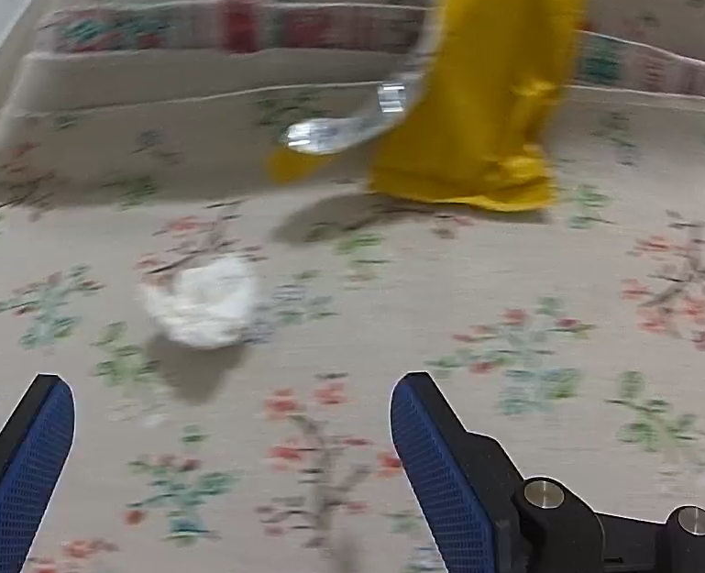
camera depth of the floral bedspread located at (642,373) (inches) = 7.1
the yellow wrapper located at (490,60) camera range (inches) = 7.7
the crumpled white tissue located at (204,302) distance from viewpoint (inches) = 7.9
the floral bedspread located at (642,373) distance from the yellow wrapper located at (490,60) (inches) = 4.9
the crumpled white tissue located at (204,302) ↔ the spot at pixel (549,69) distance (inches) = 6.2
